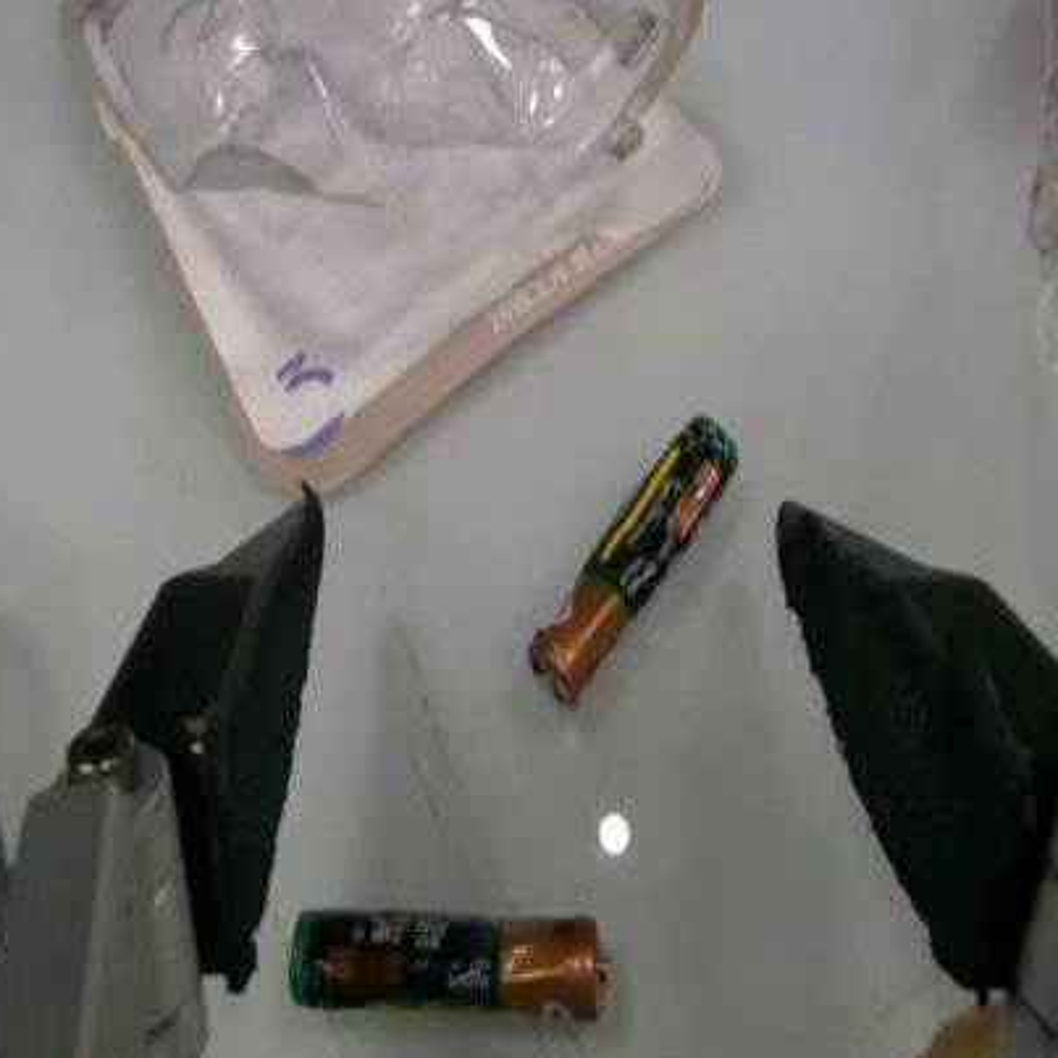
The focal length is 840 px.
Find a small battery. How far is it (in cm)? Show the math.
Location: (350, 956)
Edge pixels: (290, 957), (602, 970)
Size in the image = √((602 - 290)² + (970 - 957)²) = 312 px
True size ≈ 4.2 cm
Distance from the camera = focal length × true size / size in the image = 840 × 4.2 / 312 = 11.3 cm
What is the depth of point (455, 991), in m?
0.111
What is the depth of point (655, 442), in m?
0.147
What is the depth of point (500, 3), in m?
0.201
